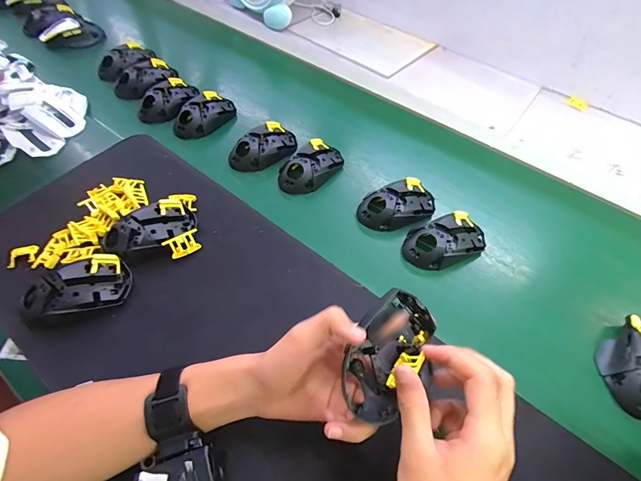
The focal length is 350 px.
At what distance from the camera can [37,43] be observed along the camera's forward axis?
697mm

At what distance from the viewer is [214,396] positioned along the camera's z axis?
0.297 m

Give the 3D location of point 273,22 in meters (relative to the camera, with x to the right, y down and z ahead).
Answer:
(-0.112, -0.526, 0.840)

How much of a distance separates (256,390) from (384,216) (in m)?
0.290

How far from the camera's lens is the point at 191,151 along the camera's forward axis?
584 millimetres

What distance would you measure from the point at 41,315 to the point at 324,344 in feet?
1.034

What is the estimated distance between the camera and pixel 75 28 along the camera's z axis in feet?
2.264

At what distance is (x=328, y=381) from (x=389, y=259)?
22.6 centimetres

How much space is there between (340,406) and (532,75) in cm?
84.1

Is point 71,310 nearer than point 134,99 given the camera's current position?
Yes

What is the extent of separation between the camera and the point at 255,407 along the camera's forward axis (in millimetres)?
301

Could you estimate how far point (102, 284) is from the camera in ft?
1.305

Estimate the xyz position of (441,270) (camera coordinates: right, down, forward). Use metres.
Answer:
(0.167, 0.042, 0.481)

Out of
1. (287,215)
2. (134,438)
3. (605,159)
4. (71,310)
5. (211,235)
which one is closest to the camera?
(134,438)

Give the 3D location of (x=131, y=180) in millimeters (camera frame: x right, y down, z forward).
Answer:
(-273, -87, 501)

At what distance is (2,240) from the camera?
1.491ft

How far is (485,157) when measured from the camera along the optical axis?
24.51 inches

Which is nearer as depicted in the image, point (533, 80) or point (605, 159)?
point (605, 159)

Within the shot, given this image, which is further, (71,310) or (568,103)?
(568,103)

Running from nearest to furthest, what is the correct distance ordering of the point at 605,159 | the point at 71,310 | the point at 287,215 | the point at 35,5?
the point at 71,310
the point at 287,215
the point at 605,159
the point at 35,5

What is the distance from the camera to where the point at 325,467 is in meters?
0.324

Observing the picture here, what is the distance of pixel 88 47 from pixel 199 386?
2.523ft

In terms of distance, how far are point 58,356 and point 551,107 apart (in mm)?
923
